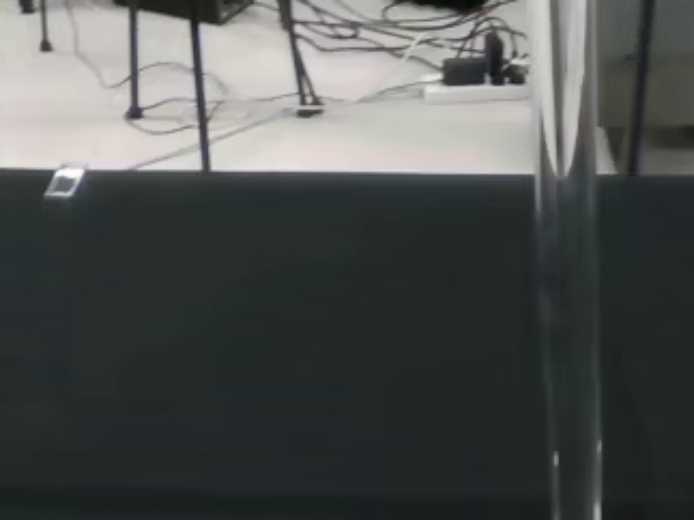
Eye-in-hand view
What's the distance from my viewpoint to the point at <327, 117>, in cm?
The point at <327, 117> sits about 264.1 centimeters away.
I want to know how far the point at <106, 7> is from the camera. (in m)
It's roughly 3.078 meters from the lens.
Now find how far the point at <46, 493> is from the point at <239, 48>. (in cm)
About 238.6 centimeters.
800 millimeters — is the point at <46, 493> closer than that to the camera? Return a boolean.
True
